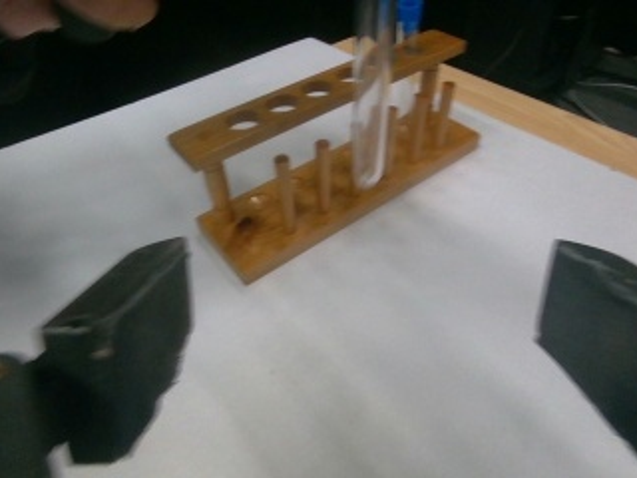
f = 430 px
The front-to-back separation from the spot at <399, 335> back to the spot at <353, 188> is 65 mm.
The front-to-back separation from the spot at <72, 255> back to the spot at <618, 166> is 71 mm.
The front-to-back separation from the spot at <458, 417> back to the spot at <335, 343> is 34 mm.
